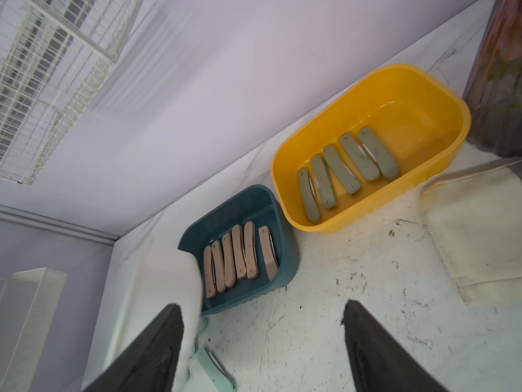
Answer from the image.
Which side border of the image, right or left, has more space between it and the striped work glove at (499, 225)?
1: left
2: right
1: left
To keep the part of the yellow box at (377, 76) in the shot while discarding one half, left or right, which half goes?
1: left
2: right
1: left
